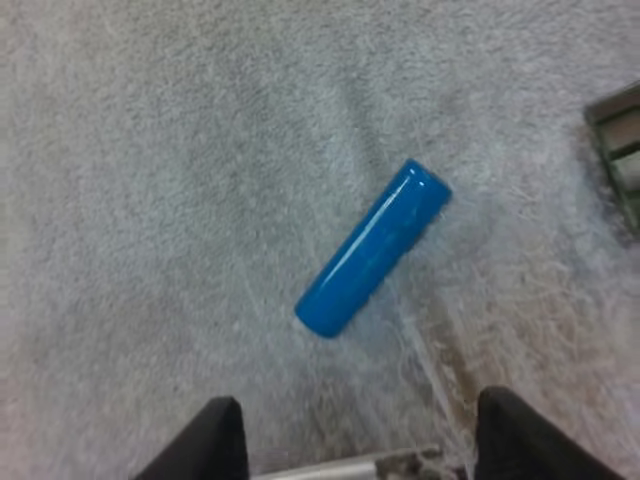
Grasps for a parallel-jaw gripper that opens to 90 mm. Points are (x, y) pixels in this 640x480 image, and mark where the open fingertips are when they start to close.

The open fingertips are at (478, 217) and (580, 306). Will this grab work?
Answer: No

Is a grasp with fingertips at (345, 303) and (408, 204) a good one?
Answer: No

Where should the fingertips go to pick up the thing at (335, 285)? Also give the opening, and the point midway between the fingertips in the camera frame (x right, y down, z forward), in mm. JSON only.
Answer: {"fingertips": [[337, 217], [419, 293]], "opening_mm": 40, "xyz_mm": [15, 1, 206]}

